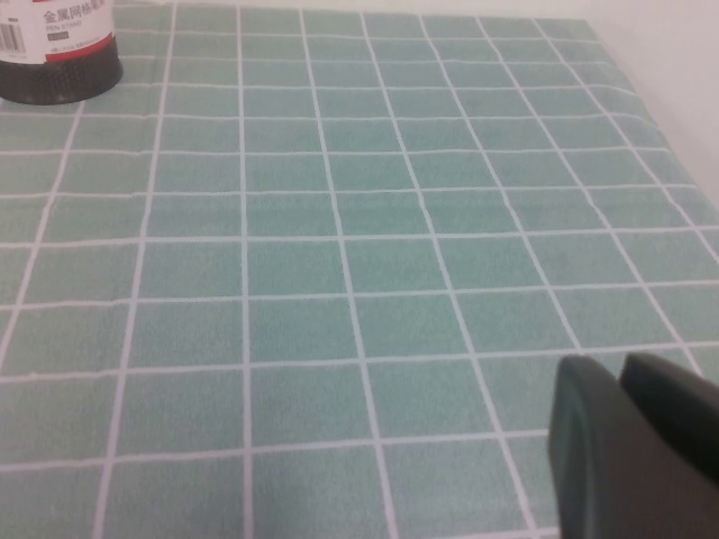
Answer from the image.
From the lens, the surface at x=126, y=427 is about 26.4 centimeters away.
Between the surface at x=64, y=365 and the surface at x=462, y=245, the one lying at greater depth is the surface at x=462, y=245.
Looking at the surface at x=100, y=349 and the surface at x=107, y=24, what sits nearer the lens is the surface at x=100, y=349.
The segment joining the surface at x=462, y=245 and the surface at x=107, y=24 has a length of 26.9 centimeters.
